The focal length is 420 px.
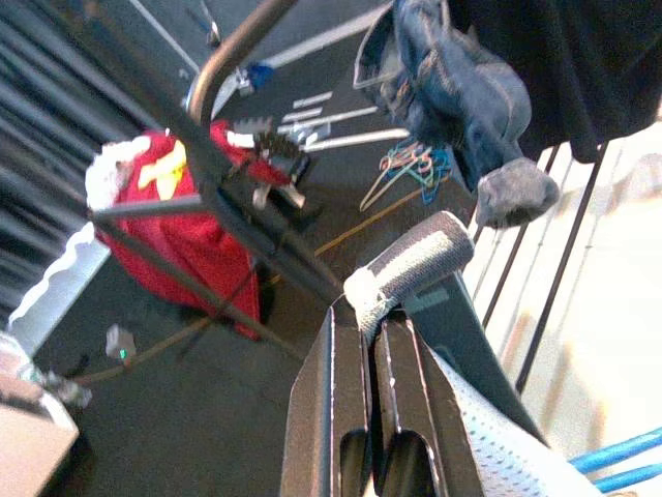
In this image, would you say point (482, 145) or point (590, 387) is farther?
point (590, 387)

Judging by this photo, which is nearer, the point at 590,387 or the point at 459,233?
the point at 459,233

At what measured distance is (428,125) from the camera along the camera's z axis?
443 millimetres

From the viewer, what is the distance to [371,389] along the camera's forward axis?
77 mm

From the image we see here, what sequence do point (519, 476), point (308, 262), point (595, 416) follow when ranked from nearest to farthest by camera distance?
1. point (519, 476)
2. point (308, 262)
3. point (595, 416)

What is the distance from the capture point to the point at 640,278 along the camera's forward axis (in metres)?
0.899

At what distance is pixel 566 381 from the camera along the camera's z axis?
2.822 ft

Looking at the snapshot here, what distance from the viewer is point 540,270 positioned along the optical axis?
3.357 ft

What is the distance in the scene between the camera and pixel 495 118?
35.3 centimetres

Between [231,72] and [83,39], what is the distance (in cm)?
9.8

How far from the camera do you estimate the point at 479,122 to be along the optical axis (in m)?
0.354

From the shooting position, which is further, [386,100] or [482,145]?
[386,100]

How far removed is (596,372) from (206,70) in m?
0.918

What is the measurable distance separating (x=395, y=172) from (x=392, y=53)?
1.077m

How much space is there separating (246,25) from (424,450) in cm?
30.3

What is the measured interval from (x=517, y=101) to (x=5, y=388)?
2.017 m

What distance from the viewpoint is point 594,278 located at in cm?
95.1

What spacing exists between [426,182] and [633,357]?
0.780 metres

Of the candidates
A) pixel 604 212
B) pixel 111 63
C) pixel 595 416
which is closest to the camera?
pixel 111 63

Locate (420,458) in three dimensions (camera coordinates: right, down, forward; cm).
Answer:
(1.4, 3.3, 6.5)

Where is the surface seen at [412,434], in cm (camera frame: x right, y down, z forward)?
(1.3, 3.0, 6.6)

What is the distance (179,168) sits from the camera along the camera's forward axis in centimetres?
143.8

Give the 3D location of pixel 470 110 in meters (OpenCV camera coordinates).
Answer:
(0.119, -0.119, 0.359)
